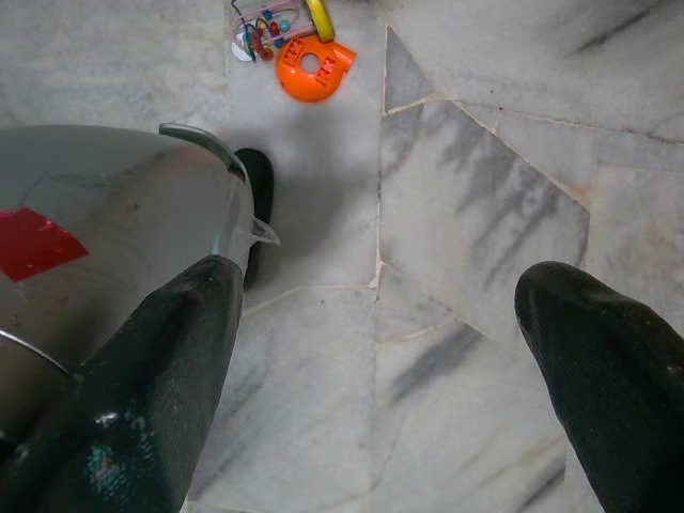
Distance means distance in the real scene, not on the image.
direct distance the point at x=647, y=271–the point at x=400, y=309: 39.8 centimetres
lens-to-point at x=400, y=309 distance: 66.1 centimetres
estimated depth of the point at x=573, y=381: 7.9 centimetres
the point at x=329, y=239–the point at x=573, y=381 distance: 55.7 centimetres
3D dist the point at x=512, y=150 to the point at x=569, y=185: 10.5 centimetres
the point at x=329, y=239 camera depth: 63.1 centimetres
the point at x=512, y=150 camera range: 63.3 centimetres
distance from camera to the point at x=647, y=271: 68.3 centimetres
